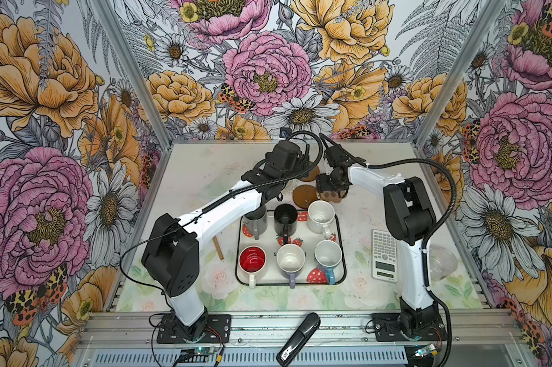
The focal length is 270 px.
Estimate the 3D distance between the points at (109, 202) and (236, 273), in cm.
47.7
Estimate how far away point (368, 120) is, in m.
1.216
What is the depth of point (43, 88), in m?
0.629
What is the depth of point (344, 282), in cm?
83.3
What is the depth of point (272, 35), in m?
0.920
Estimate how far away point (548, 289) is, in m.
0.675
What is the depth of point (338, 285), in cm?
82.9
